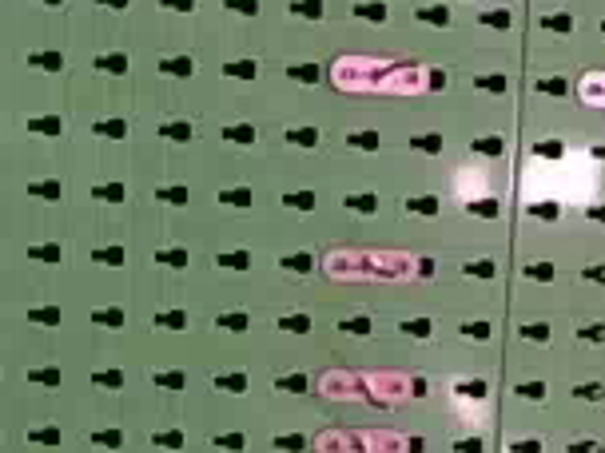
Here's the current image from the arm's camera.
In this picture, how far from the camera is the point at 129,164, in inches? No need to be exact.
28 in
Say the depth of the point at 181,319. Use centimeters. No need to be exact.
74 cm
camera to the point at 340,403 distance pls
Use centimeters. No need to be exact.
73 cm
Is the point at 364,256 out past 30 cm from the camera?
Yep
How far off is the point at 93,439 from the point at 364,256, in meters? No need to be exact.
0.28 m
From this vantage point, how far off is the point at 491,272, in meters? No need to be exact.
0.73 m
